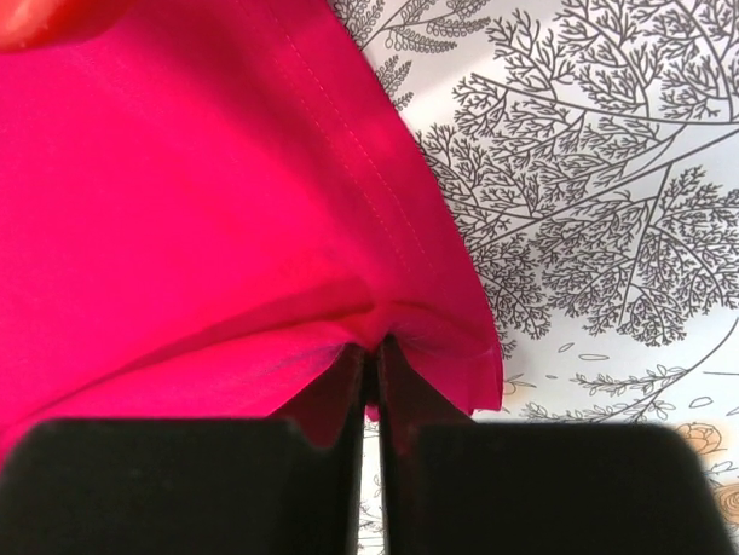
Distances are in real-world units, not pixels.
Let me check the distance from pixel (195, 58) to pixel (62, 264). 9.5 cm
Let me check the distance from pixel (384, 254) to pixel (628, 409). 10.5 cm
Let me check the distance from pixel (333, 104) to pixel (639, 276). 9.9 cm
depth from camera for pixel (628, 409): 16.4 cm
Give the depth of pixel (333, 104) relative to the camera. 12.2 cm
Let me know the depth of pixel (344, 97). 12.2 cm
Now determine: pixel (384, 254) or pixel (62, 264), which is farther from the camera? pixel (62, 264)
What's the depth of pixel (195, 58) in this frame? 11.6 cm
